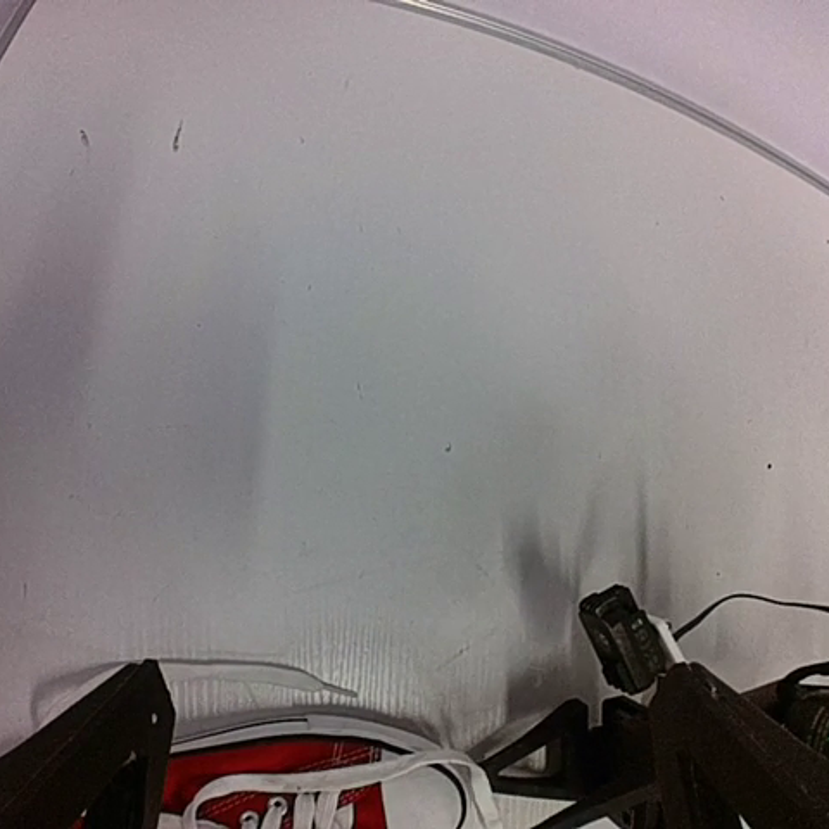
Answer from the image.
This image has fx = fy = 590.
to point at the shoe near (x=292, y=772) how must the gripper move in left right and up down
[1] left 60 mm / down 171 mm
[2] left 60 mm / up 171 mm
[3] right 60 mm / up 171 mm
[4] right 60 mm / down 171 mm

1

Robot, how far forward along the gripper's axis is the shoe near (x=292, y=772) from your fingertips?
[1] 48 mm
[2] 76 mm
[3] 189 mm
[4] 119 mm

2

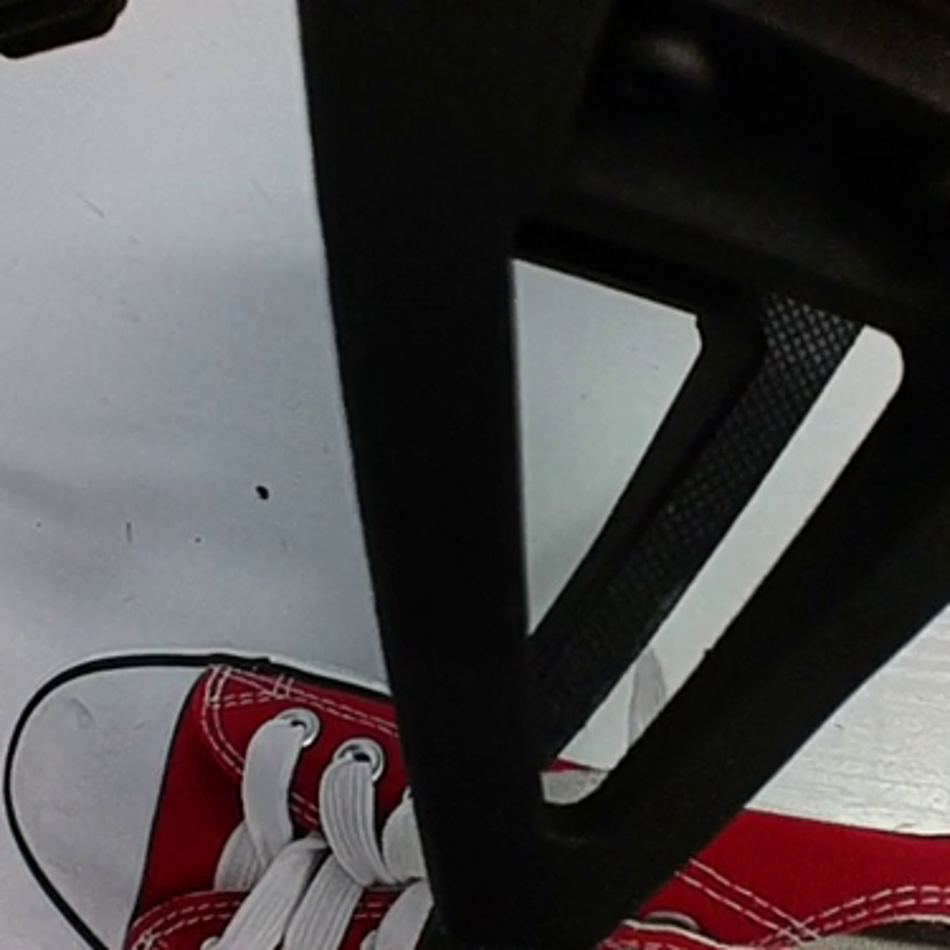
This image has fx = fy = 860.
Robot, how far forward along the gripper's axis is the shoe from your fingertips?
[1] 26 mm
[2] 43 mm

2

